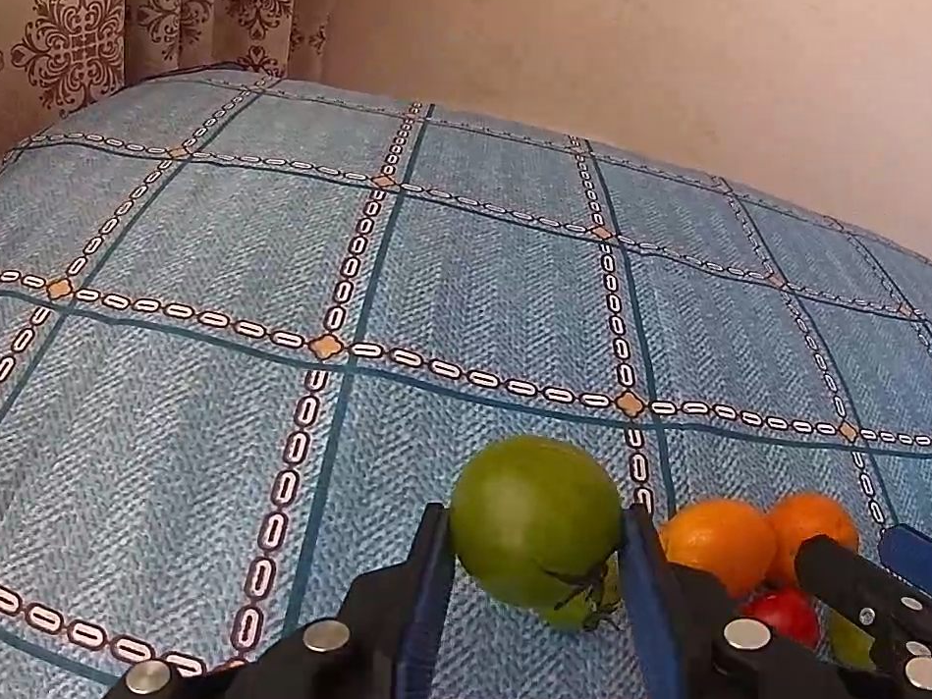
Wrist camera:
In a horizontally flipped copy of this photo, is the green fruit located at (535, 510) to the right or left of the red tomato located at (792, 612)? -> right
If a second camera were placed far out along the first camera's view direction, facing back at it, which object would it see as more distant, the green fruit located at (535, 510) or the red tomato located at (792, 612)? -> the green fruit
Does nudging the green fruit located at (535, 510) toward the right edge of the picture mean closing in on the red tomato located at (792, 612) sideways? -> yes
Counting pixel columns from the left edge, does the orange located at (721, 536) come after the middle column? -> yes
